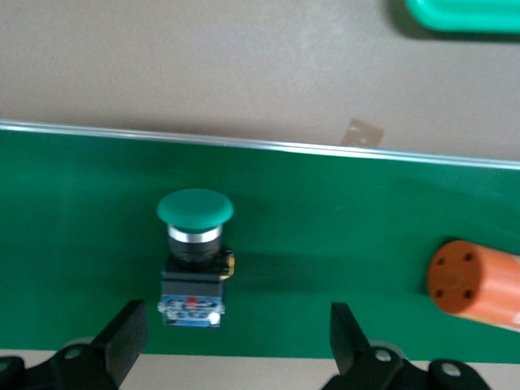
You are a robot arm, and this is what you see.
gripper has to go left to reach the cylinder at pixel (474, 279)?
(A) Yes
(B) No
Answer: B
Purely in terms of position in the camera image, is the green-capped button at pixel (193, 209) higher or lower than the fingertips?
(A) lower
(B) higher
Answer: B
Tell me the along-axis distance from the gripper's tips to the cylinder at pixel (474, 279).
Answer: 19 mm.
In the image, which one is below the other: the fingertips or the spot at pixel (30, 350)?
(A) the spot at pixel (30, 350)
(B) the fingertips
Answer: A
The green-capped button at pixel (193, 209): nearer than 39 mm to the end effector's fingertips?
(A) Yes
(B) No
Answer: B
